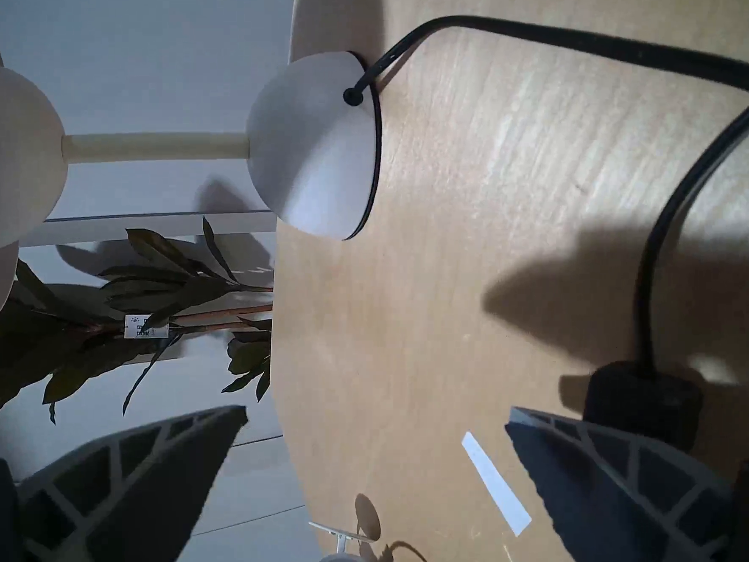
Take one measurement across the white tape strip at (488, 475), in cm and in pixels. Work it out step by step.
Actual size ≈ 4.4 cm
Opposite edges: (463, 437), (524, 528)
Apparent size = √((524 − 463)² + (528 − 437)²) = 110 px
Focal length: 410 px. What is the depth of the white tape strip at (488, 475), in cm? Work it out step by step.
Distance from the camera = focal length × actual size / apparent size = 410 × 4.4 / 110 = 16.4 cm
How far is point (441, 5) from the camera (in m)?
0.160
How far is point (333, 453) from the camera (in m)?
0.363
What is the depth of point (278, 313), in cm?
49.3
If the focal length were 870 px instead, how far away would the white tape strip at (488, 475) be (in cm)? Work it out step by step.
Distance from the camera = focal length × actual size / apparent size = 870 × 4.4 / 110 = 34.8 cm
